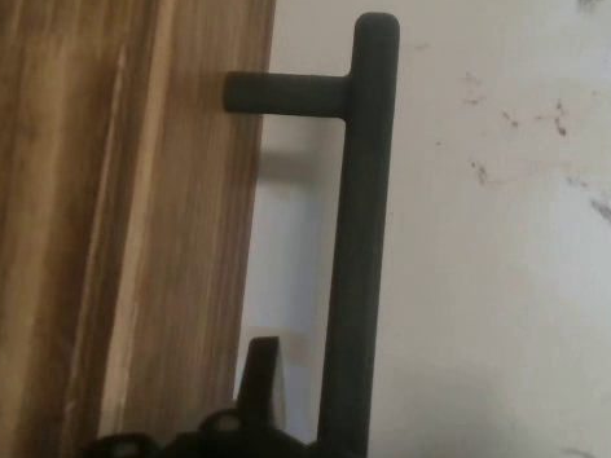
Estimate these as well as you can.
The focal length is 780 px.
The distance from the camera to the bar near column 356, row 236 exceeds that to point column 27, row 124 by 2.0 in.
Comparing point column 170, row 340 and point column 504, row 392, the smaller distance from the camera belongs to point column 170, row 340.
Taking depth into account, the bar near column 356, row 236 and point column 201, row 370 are 2.6 in apart.
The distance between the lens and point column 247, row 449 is 4.6 in.
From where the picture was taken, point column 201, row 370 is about 9.8 in away.
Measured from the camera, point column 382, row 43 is 9.7 in away.
